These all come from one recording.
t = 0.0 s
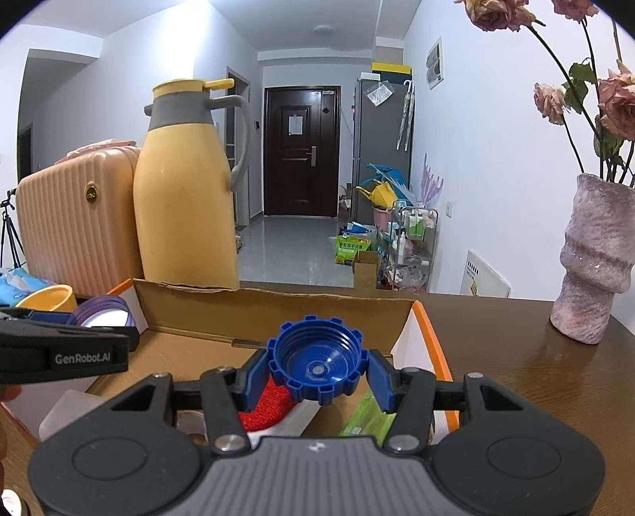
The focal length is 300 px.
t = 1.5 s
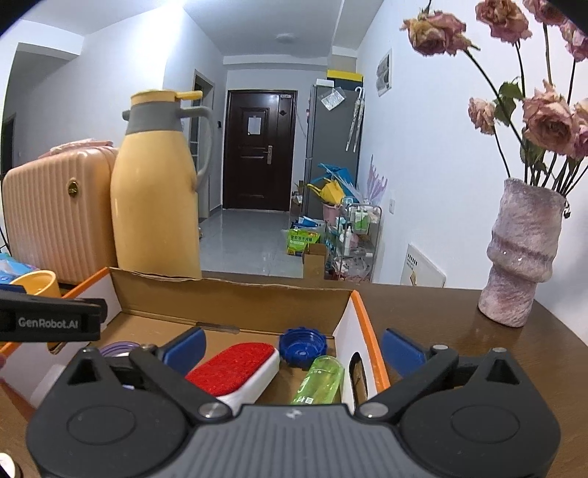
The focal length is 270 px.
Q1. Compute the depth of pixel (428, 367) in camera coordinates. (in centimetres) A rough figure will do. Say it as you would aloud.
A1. Seven centimetres.

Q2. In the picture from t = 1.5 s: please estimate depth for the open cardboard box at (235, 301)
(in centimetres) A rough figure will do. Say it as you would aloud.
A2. Thirty-two centimetres.

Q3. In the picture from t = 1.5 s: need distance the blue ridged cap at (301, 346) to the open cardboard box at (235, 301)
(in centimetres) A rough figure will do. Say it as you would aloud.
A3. Nine centimetres.

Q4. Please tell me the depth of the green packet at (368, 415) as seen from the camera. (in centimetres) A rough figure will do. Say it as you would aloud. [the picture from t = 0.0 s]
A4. Twenty centimetres.

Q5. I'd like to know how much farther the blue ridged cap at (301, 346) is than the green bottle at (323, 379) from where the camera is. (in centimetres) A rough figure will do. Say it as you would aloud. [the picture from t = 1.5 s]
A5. Six centimetres.

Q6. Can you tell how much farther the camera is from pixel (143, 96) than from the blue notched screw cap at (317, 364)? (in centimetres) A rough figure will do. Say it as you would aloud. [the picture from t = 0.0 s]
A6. One hundred eighty-six centimetres.

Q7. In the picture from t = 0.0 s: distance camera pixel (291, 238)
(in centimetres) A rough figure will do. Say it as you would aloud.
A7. Three hundred fifty-seven centimetres.

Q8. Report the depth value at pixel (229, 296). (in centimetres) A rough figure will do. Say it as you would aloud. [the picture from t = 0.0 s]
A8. Thirty centimetres.

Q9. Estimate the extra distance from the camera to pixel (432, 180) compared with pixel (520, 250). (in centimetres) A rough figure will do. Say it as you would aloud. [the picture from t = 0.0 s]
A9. One hundred six centimetres.

